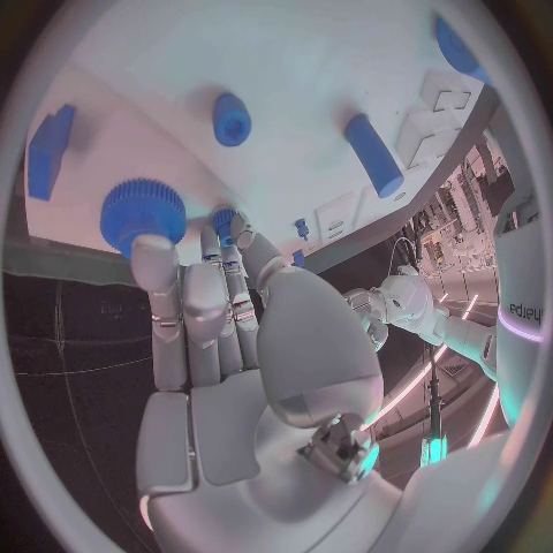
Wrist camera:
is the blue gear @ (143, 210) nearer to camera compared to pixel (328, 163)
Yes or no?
yes
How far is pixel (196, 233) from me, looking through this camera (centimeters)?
about 13.1 cm
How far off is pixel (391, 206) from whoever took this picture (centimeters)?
about 22.3 cm
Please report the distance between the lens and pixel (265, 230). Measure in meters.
about 0.168 m
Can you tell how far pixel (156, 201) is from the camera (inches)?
about 2.8 in
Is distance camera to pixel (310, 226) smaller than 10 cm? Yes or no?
no
